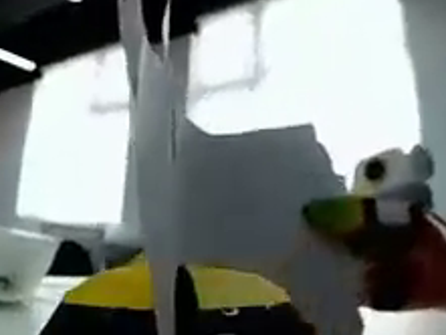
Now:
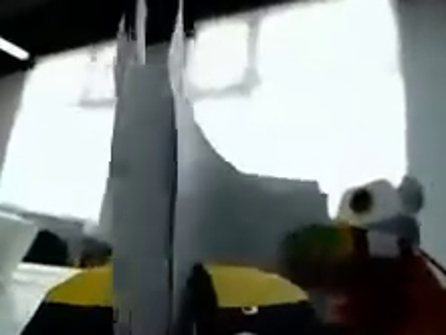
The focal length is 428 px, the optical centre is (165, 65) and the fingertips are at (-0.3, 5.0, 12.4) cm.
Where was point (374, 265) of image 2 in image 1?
[386, 234]
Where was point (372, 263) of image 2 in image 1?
[383, 232]
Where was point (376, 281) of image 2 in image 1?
[389, 251]
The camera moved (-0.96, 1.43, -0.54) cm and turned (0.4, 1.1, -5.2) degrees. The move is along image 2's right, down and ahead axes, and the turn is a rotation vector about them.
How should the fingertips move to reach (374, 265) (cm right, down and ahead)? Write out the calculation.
Match in image 1: (386, 234)
Lens distortion: too large to triangulate
Depth by eye ≈ 26.7 cm
Right of the camera ≈ 15.6 cm
Down from the camera ≈ 14.9 cm
From the fingertips = (right, down, depth) − fingertips = (15.6, 14.9, 26.7) − (-0.3, 5.0, 12.4) = (15.9, 9.9, 14.3) cm
Between the fingers? no
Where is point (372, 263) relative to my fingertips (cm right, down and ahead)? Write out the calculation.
Match in image 1: (383, 232)
Lens distortion: too large to triangulate
Depth by eye ≈ 26.4 cm
Right of the camera ≈ 15.2 cm
Down from the camera ≈ 14.6 cm
From the fingertips = (right, down, depth) − fingertips = (15.2, 14.6, 26.4) − (-0.3, 5.0, 12.4) = (15.5, 9.6, 14.0) cm
Between the fingers? no
